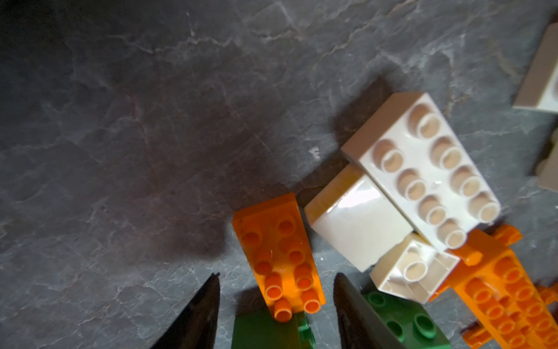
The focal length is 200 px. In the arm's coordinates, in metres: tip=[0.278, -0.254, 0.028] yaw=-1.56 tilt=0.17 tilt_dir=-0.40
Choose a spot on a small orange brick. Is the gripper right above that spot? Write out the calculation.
Small orange brick: at (279, 256)
Going straight down, the gripper lands at: (276, 276)
Error right in the picture ≈ 0.002 m
Error up in the picture ≈ 0.011 m
Picture right, in the arm's axes = (cos(yaw), sin(yaw)) = (cos(-1.56), sin(-1.56)) = (0.011, -1.000)
Picture up, in the arm's axes = (-sin(yaw), cos(yaw)) = (1.000, 0.011)
Move = error right × picture right + error up × picture up = 0.002 × (0.011, -1.000) + 0.011 × (1.000, 0.011) = (0.011, -0.002) m
New position = tip + move = (0.278, -0.254) + (0.011, -0.002) = (0.289, -0.256) m
Distance to move = √(0.011² + (-0.002)²) = 0.011 m
Lined up (within 0.02 m)? 0.011 < 0.02, so yes
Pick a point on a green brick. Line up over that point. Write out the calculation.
Green brick: at (265, 330)
Going straight down, the gripper lands at: (276, 276)
Error right in the picture ≈ -0.006 m
Error up in the picture ≈ -0.035 m
Picture right, in the arm's axes = (cos(yaw), sin(yaw)) = (cos(-1.56), sin(-1.56)) = (0.011, -1.000)
Picture up, in the arm's axes = (-sin(yaw), cos(yaw)) = (1.000, 0.011)
Move = error right × picture right + error up × picture up = -0.006 × (0.011, -1.000) + (-0.035) × (1.000, 0.011) = (-0.035, 0.006) m
New position = tip + move = (0.278, -0.254) + (-0.035, 0.006) = (0.243, -0.248) m
Distance to move = √((-0.035)² + 0.006²) = 0.036 m
Lined up already (within 0.02 m)? 0.036 ≥ 0.02, so no
